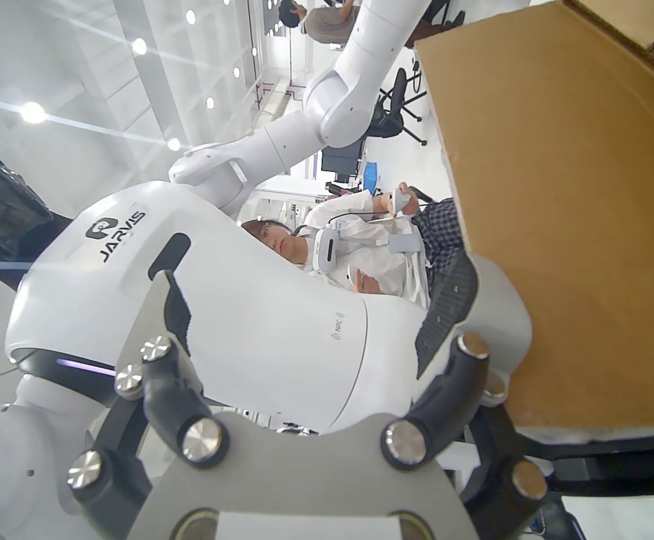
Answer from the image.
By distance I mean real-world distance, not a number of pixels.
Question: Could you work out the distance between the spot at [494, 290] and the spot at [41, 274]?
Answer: roughly 16.3 inches

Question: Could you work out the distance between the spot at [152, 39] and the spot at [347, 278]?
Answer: roughly 195.9 inches

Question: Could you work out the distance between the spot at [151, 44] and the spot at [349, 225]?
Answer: roughly 190.0 inches

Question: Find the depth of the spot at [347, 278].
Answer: roughly 36.9 inches

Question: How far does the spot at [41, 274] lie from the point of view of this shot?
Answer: roughly 10.6 inches

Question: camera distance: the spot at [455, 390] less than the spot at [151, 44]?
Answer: yes

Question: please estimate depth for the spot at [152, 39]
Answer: roughly 136.0 inches

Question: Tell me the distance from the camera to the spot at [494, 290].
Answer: roughly 3.3 inches

